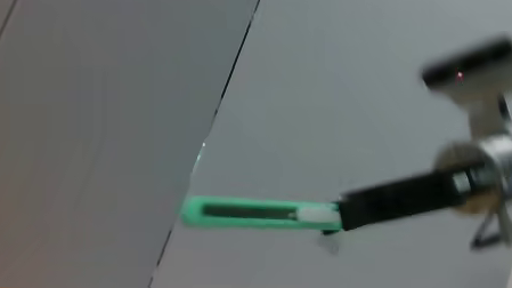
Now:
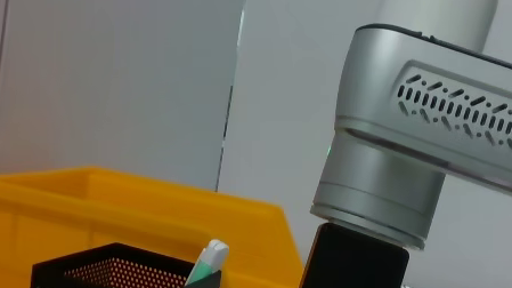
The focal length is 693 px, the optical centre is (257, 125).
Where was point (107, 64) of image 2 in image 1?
[52, 187]
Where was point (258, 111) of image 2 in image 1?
[193, 259]
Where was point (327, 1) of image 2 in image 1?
[283, 165]
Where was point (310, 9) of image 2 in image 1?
[265, 169]
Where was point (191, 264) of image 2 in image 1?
out of view
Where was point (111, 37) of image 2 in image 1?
[62, 160]
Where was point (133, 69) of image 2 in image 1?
[77, 195]
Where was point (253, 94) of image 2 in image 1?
[192, 240]
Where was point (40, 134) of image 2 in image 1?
out of view
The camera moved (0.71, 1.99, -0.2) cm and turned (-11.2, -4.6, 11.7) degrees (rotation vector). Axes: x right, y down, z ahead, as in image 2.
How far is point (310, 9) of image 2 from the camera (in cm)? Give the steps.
Match in image 1: (265, 169)
Lens distortion: small
With the camera's turn undone = (265, 169) rotated by (11.2, 4.6, -11.7) degrees = (316, 25)
Shift in y = 25 − 9 = 16 px
Pixels from centre = 25 − 125 = -100 px
Depth = (focal length × move down − pixels from centre × move ahead) / shift = (693 × 1.99 − (-100) × (-0.2)) / 16 = (1379.07 − 20) / 16 = 1359.07 / 16 = 84.9 cm
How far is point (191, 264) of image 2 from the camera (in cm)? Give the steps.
Match in image 1: out of view, so can't triangulate
Depth ≈ 38.8 cm
